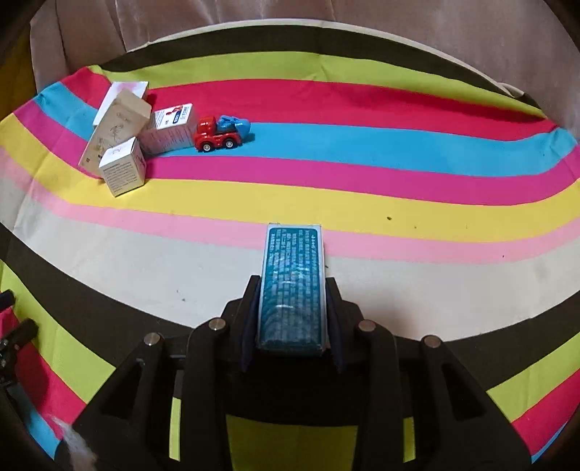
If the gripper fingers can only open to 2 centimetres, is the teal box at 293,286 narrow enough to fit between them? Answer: no
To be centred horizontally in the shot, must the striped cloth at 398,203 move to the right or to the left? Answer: left
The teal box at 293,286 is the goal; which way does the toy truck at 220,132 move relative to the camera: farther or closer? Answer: closer
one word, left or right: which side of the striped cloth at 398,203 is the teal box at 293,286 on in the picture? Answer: left
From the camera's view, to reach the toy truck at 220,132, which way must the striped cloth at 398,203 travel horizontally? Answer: left
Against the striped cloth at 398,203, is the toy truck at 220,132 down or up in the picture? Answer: up
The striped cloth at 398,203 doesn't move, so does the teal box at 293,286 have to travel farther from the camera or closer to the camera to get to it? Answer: farther
